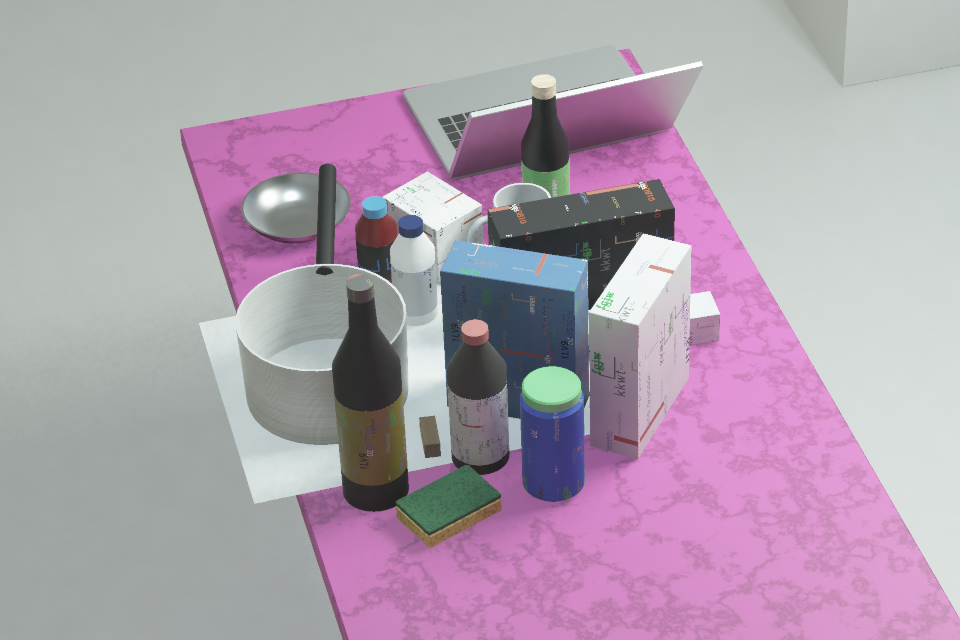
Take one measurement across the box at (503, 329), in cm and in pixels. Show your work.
Actual span ~ 16.7 cm
Opposite edges: (443, 329), (588, 329)
Span in the image = 588 - 443 = 145 px
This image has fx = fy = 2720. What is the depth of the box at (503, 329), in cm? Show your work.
Depth = focal length * actual span / span in the image = 2720 * 16.7 / 145 = 313.3 cm
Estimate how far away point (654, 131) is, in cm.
363.8
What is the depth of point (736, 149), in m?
4.839
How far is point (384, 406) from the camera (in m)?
2.995
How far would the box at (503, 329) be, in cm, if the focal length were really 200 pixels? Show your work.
Depth = focal length * actual span / span in the image = 200 * 16.7 / 145 = 23.0 cm
